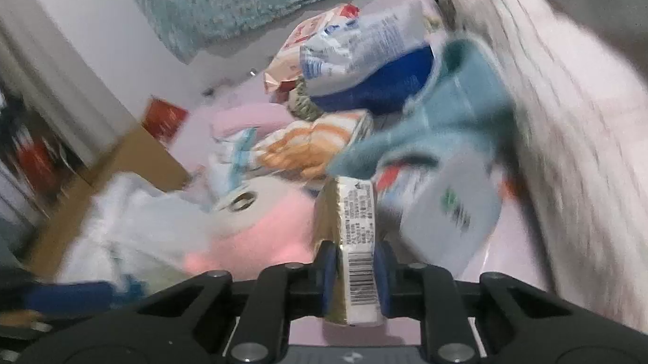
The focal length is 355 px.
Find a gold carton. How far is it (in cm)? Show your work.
Position in the image: (354, 238)
Endpoints: (341, 177), (352, 326)
Apparent size = √((352 − 341)² + (326 − 177)²) = 149 px
True size ≈ 5.6 cm
Distance from the camera = focal length × true size / apparent size = 355 × 5.6 / 149 = 13.3 cm
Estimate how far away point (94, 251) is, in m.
0.243
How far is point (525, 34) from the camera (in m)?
0.195
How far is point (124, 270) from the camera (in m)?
0.235
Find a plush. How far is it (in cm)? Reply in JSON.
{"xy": [263, 233], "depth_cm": 22.0}
